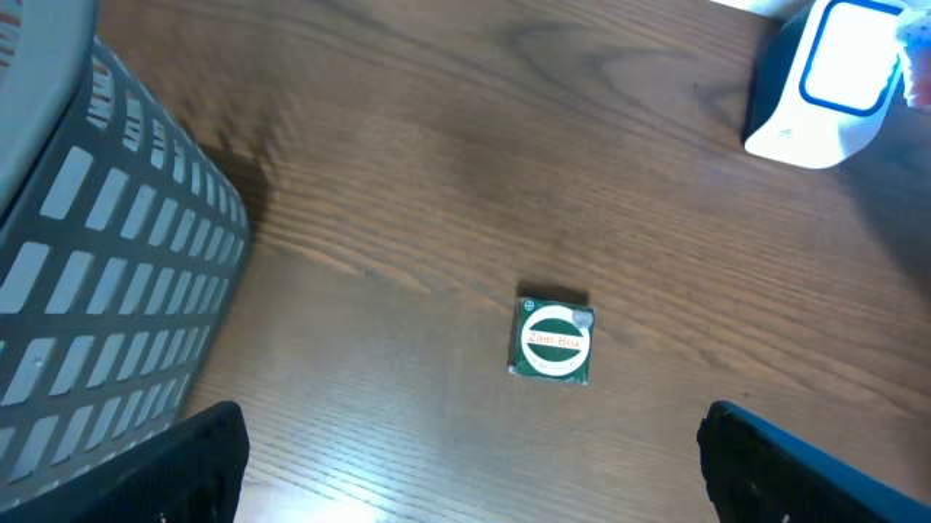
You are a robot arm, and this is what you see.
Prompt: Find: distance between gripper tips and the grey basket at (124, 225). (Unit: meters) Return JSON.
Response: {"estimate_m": 0.194}

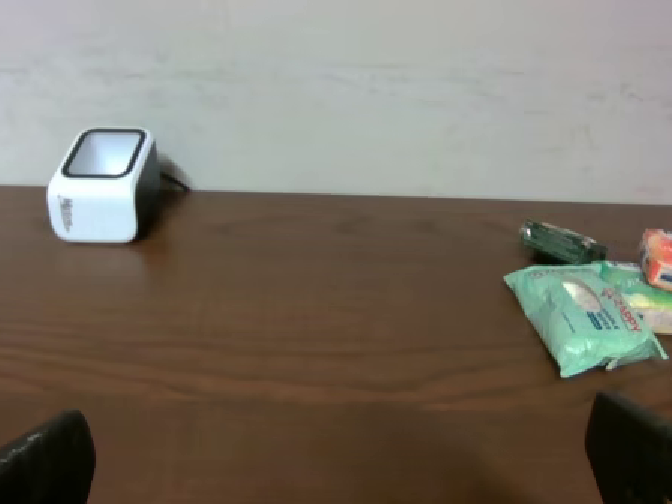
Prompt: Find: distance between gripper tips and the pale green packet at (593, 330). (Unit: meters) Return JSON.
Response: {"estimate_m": 0.315}

